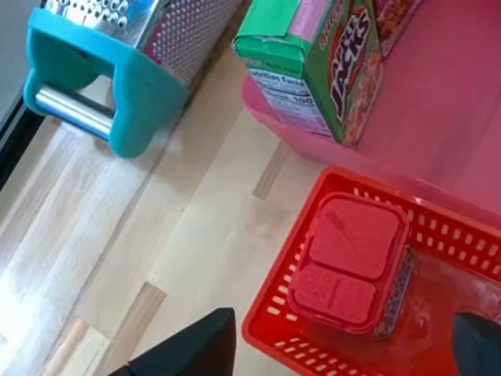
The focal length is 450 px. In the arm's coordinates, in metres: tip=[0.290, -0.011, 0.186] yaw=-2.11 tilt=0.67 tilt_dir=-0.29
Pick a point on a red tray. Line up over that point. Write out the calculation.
Red tray: pixel (438, 345)
Where the gripper would land: (378, 364)
Gap right in the picture ≈ 0.038 m
Gap up in the picture ≈ 0.011 m
Picture right, in the arm's axes = (cos(yaw), sin(yaw)) = (cos(-2.11), sin(-2.11)) = (-0.513, -0.858)
Picture up, in the arm's axes = (-sin(yaw), cos(yaw)) = (0.858, -0.513)
Move = gap right × picture right + gap up × picture up = 0.038 × (-0.513, -0.858) + 0.011 × (0.858, -0.513) = (-0.010, -0.038) m
Goal = tip + move = (0.290, -0.011) + (-0.010, -0.038) = (0.280, -0.049) m
Length of the move = √((-0.010)² + (-0.038)²) = 0.039 m
Already lined up (within 0.02 m)? 0.039 ≥ 0.02, so no
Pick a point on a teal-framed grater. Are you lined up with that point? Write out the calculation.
Teal-framed grater: pixel (124, 56)
Where the gripper would land: (378, 364)
Gap right in the picture ≈ -0.153 m
Gap up in the picture ≈ 0.197 m
Picture right, in the arm's axes = (cos(yaw), sin(yaw)) = (cos(-2.11), sin(-2.11)) = (-0.513, -0.858)
Picture up, in the arm's axes = (-sin(yaw), cos(yaw)) = (0.858, -0.513)
Move = gap right × picture right + gap up × picture up = -0.153 × (-0.513, -0.858) + 0.197 × (0.858, -0.513) = (0.248, 0.030) m
Goal = tip + move = (0.290, -0.011) + (0.248, 0.030) = (0.538, 0.019) m
Length of the move = √(0.248² + 0.030²) = 0.250 m
Lined up (within 0.02 m)? 0.250 ≥ 0.02, so no
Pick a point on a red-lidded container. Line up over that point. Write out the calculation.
Red-lidded container: pixel (345, 265)
Where the gripper would land: (378, 364)
Gap right in the picture ≈ -0.010 m
Gap up in the picture ≈ 0.043 m
Picture right, in the arm's axes = (cos(yaw), sin(yaw)) = (cos(-2.11), sin(-2.11)) = (-0.513, -0.858)
Picture up, in the arm's axes = (-sin(yaw), cos(yaw)) = (0.858, -0.513)
Move = gap right × picture right + gap up × picture up = -0.010 × (-0.513, -0.858) + 0.043 × (0.858, -0.513) = (0.042, -0.013) m
Goal = tip + move = (0.290, -0.011) + (0.042, -0.013) = (0.332, -0.024) m
Length of the move = √(0.042² + (-0.013)²) = 0.044 m
Already lined up (within 0.02 m)? 0.044 ≥ 0.02, so no
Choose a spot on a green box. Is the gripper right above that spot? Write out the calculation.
Green box: pixel (321, 62)
Where the gripper would land: (378, 364)
Gap right in the picture ≈ -0.015 m
Gap up in the picture ≈ 0.142 m
Picture right, in the arm's axes = (cos(yaw), sin(yaw)) = (cos(-2.11), sin(-2.11)) = (-0.513, -0.858)
Picture up, in the arm's axes = (-sin(yaw), cos(yaw)) = (0.858, -0.513)
Move = gap right × picture right + gap up × picture up = -0.015 × (-0.513, -0.858) + 0.142 × (0.858, -0.513) = (0.130, -0.060) m
Goal = tip + move = (0.290, -0.011) + (0.130, -0.060) = (0.420, -0.071) m
Length of the move = √(0.130² + (-0.060)²) = 0.143 m
Lined up (within 0.02 m)? 0.143 ≥ 0.02, so no
